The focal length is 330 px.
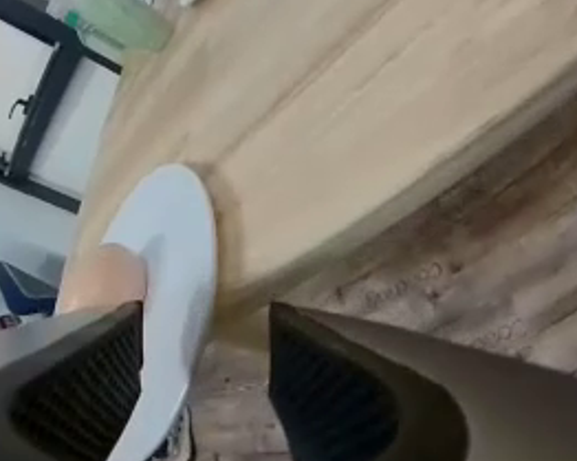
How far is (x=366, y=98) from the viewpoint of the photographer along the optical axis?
0.103m

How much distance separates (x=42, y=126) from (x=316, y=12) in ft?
4.540

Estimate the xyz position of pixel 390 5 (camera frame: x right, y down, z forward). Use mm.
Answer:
(41, -77, 103)

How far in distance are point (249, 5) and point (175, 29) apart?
0.196m

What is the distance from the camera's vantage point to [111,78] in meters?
0.961

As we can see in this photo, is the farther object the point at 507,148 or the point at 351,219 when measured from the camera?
the point at 351,219

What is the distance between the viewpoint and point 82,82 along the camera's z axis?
0.947 m

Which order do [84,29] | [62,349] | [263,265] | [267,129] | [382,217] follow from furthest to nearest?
[84,29] > [267,129] > [263,265] > [382,217] > [62,349]

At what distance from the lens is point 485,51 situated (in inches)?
3.01

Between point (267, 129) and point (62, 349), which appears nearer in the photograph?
point (62, 349)

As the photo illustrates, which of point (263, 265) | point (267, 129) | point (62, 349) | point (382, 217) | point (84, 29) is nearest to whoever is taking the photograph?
point (62, 349)

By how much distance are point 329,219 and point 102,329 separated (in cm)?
7.0

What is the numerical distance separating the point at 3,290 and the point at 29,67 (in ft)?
3.259

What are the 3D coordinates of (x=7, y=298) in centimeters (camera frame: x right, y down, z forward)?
(-121.0, 38.3, 118.7)

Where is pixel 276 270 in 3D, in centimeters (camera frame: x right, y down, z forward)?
(-0.4, 1.3, 11.2)

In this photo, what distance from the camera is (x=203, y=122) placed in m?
0.186

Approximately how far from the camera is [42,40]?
29.86 inches

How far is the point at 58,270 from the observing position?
1467 mm

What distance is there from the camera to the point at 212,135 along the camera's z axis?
0.563ft

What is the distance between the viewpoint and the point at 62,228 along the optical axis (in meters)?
1.407

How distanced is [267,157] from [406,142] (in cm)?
5.9

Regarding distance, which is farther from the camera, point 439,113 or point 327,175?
point 327,175

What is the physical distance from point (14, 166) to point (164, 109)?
1.478 meters
